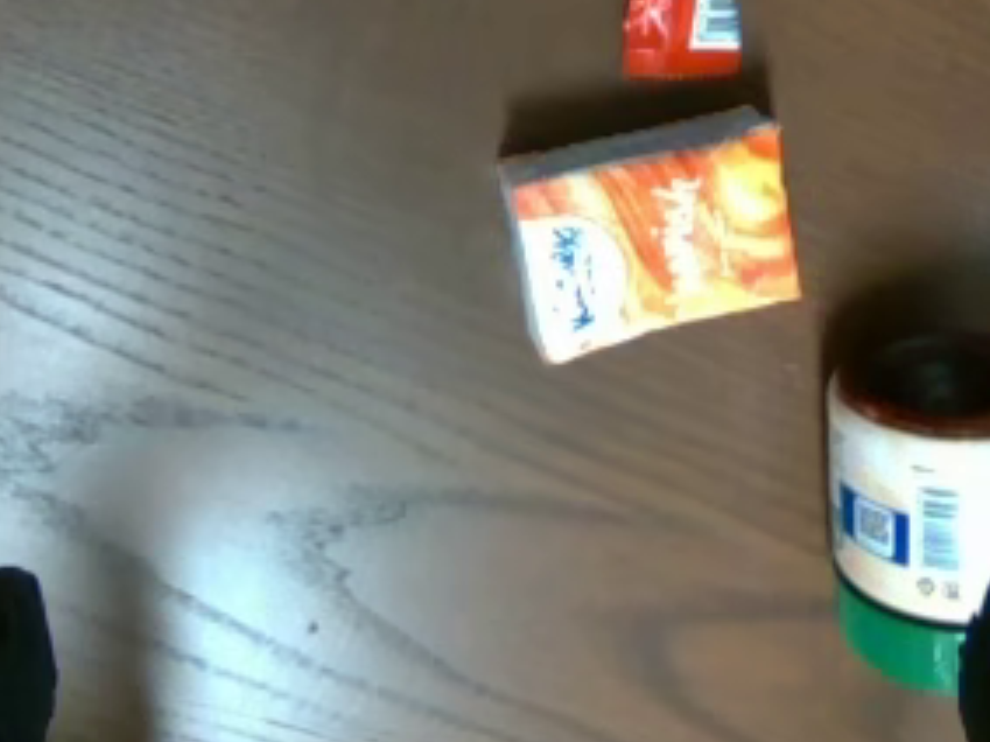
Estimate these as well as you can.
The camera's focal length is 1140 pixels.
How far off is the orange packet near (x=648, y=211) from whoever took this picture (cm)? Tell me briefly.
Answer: Close to 29.3 cm.
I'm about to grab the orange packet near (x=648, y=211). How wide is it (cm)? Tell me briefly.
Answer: roughly 7.1 cm
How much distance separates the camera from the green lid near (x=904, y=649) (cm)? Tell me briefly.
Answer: Somewhere near 32.1 cm.
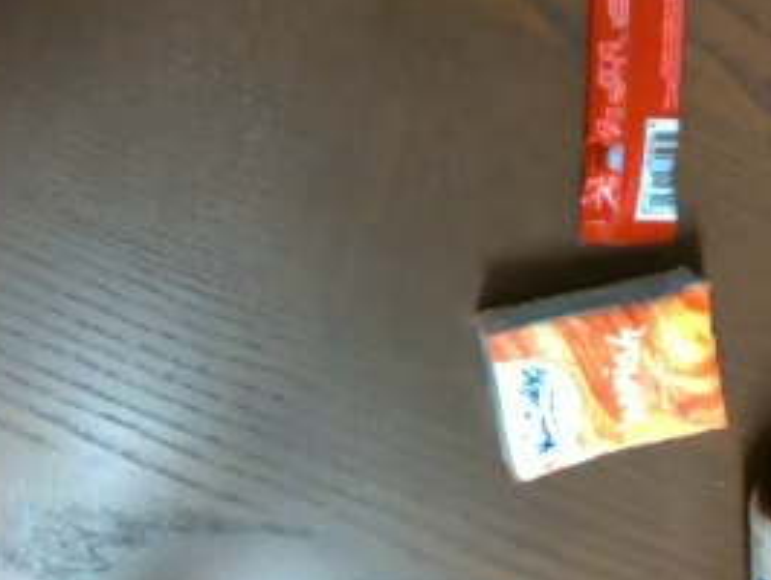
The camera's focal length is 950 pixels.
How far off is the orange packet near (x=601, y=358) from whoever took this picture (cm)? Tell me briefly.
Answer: Close to 29.3 cm.
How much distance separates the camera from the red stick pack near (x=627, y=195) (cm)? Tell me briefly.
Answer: Somewhere near 30.3 cm.
